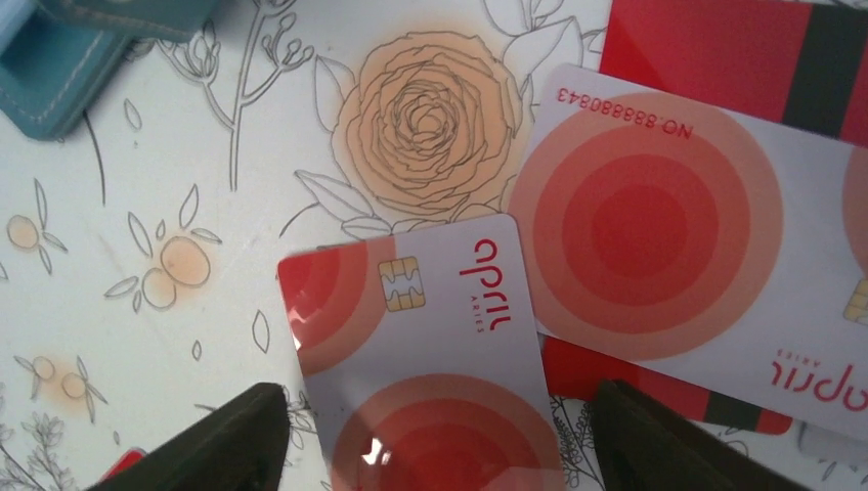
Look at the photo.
Q1. Relative to the gripper, is the holder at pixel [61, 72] on the left?
A1. Yes

Q2. How far does the hand need to go straight ahead to be even with the pale card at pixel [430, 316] in cm? A rough figure will do. Number only.
A2. 1

Q3. Range to the holder in cm? A rough figure will do. Number only.
A3. 9

